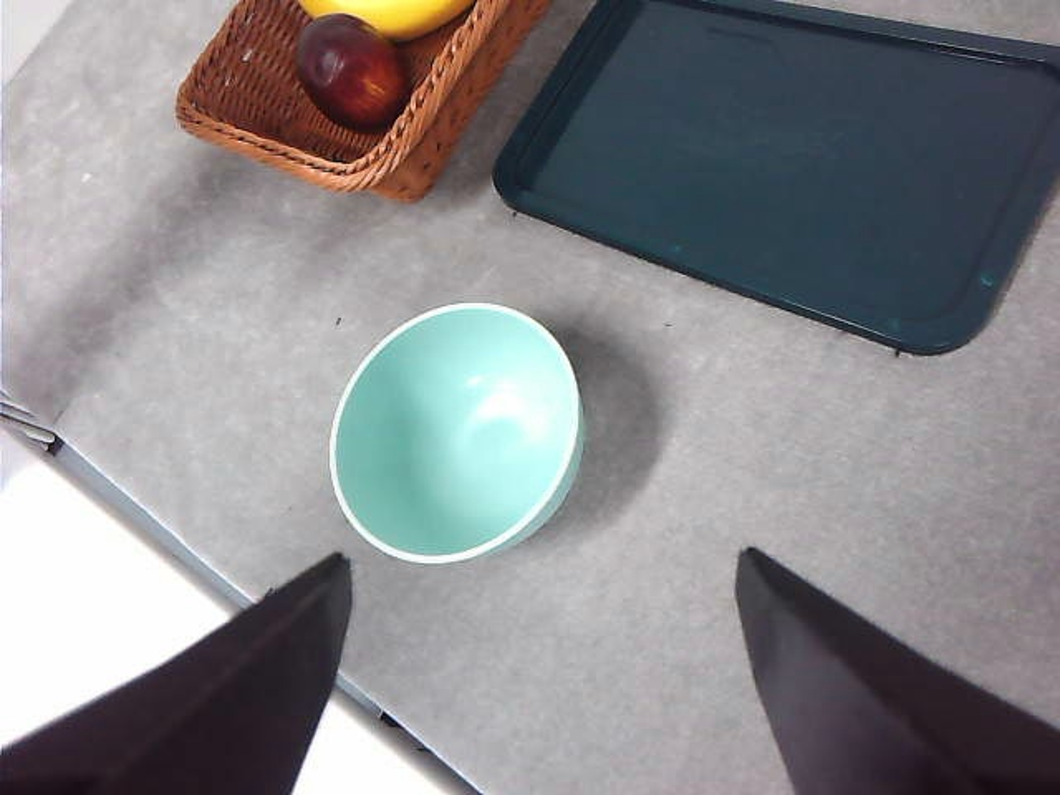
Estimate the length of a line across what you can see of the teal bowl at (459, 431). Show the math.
Real size: about 11.3 cm
Edge pixels: (330, 433), (583, 433)
Size in the image = 583 - 330 = 253 px
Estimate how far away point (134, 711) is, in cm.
7.7
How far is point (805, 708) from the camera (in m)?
0.097
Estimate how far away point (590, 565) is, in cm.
34.0
